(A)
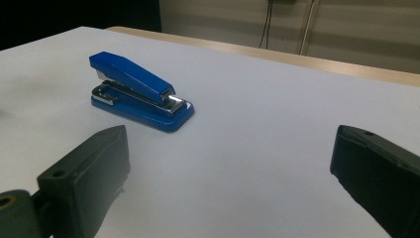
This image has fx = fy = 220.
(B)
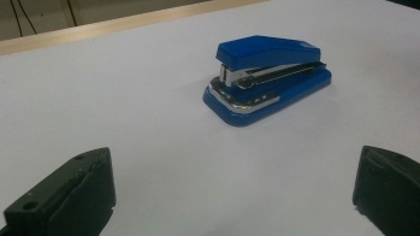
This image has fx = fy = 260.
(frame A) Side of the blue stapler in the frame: left.
